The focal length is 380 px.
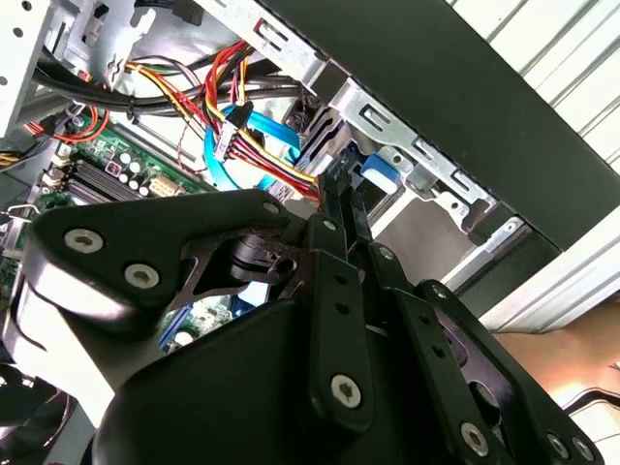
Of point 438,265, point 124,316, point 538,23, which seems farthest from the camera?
point 538,23

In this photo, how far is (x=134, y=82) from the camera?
0.282 metres

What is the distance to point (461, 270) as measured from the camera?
0.179 metres

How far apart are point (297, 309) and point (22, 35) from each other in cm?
13.9

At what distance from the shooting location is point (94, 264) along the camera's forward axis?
0.067m

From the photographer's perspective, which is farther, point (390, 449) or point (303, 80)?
point (303, 80)

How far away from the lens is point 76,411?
341 millimetres

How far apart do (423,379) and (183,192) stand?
27.8 cm

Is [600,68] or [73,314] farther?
[600,68]

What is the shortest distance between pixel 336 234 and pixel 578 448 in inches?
3.03

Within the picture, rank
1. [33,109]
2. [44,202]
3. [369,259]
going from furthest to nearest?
[44,202] > [33,109] > [369,259]

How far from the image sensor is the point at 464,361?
108 mm

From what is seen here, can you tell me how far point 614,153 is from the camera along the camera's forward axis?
32.4cm

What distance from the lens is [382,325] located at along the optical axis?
102 millimetres

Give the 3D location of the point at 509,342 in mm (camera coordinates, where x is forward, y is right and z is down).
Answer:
(418, 220, 123)

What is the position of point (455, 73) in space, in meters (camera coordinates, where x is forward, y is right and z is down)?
(0.130, 0.050, -0.054)

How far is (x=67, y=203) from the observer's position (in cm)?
32.6

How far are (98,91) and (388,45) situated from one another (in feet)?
0.624

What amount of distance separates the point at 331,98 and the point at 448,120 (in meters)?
0.043

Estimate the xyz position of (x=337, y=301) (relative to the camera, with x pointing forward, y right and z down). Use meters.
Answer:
(0.085, 0.006, 0.016)

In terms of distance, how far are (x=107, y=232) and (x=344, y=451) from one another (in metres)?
0.059

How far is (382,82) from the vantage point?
0.432 feet

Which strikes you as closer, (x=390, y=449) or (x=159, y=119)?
(x=390, y=449)
